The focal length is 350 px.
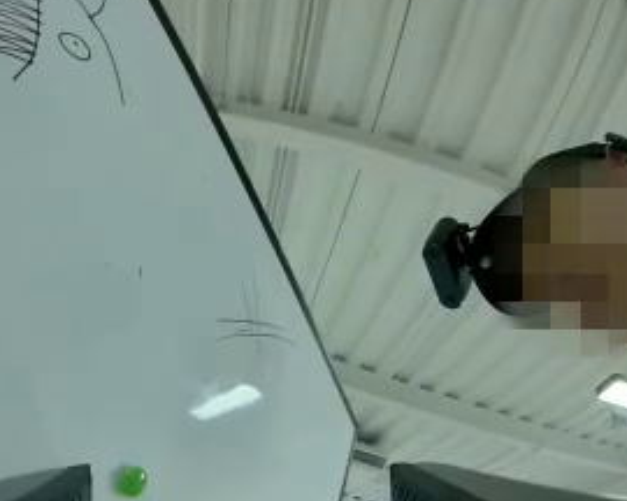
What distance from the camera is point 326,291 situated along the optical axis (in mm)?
2231

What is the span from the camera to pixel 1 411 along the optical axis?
16.4 cm

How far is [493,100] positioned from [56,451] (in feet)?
5.517

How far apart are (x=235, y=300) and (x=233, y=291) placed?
0.044 feet

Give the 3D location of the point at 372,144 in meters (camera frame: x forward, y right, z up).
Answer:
(1.494, 0.255, 0.449)

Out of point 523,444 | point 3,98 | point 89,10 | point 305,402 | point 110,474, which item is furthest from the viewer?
point 523,444

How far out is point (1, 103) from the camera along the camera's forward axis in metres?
0.197

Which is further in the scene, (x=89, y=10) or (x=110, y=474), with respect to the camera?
(x=89, y=10)

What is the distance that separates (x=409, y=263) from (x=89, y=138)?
184.2 centimetres

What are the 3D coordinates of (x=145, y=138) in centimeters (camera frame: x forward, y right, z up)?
(34.1, -17.4, 12.5)

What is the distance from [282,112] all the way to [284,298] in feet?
3.982

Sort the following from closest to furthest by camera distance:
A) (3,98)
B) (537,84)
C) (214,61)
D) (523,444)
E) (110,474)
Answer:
(3,98), (110,474), (537,84), (214,61), (523,444)

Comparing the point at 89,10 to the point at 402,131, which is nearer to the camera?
the point at 89,10

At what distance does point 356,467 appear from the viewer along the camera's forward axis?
334.8 cm

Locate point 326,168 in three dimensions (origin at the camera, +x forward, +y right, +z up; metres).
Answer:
(1.709, 0.066, 0.400)

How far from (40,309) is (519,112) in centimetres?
168.1

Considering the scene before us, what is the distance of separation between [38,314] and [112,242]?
0.097m

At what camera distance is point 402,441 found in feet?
10.643

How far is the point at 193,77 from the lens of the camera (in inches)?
17.20

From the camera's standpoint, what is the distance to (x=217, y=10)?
1.317 meters

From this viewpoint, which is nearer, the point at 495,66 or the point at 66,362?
the point at 66,362

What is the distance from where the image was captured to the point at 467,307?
204.6 centimetres

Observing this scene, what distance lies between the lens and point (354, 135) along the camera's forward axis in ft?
4.970
